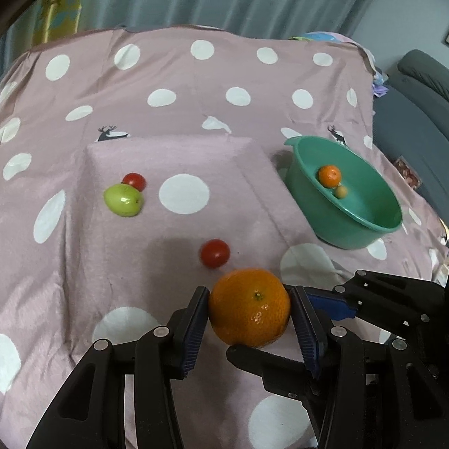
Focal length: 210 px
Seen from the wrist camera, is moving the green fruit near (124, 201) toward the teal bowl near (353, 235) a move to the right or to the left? Right.
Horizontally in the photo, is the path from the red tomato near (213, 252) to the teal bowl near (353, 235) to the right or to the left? Right.
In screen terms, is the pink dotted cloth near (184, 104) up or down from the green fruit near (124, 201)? Up.
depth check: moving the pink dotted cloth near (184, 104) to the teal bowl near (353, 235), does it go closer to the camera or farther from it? Closer.
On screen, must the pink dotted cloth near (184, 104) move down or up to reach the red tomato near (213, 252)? Down.
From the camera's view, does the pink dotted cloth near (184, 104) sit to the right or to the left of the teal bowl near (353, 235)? Left.
